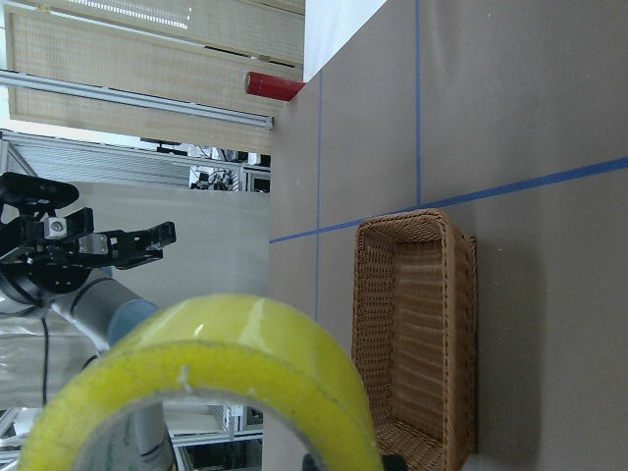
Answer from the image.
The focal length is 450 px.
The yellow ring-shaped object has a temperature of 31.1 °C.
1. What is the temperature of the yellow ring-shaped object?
31.1 °C
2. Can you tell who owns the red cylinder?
No, I can't tell who owns the red cylinder from the photo.
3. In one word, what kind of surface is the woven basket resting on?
Table
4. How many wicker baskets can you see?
There is one wicker basket.
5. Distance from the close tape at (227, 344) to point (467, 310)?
479 millimetres
